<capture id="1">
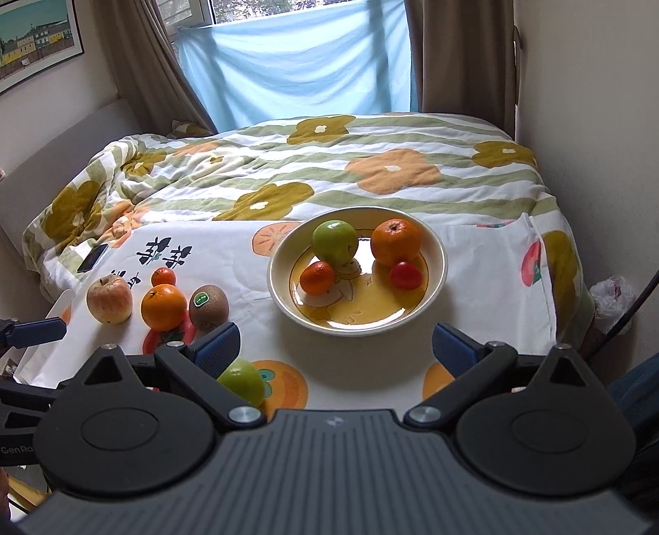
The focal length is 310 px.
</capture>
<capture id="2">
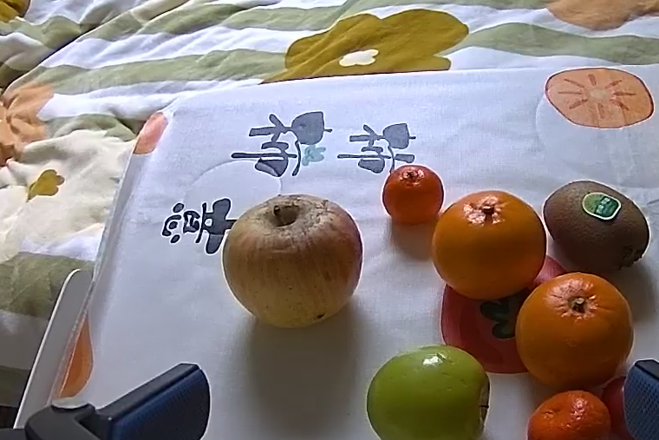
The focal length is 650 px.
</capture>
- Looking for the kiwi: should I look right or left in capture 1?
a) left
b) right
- a
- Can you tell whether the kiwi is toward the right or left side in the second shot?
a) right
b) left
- a
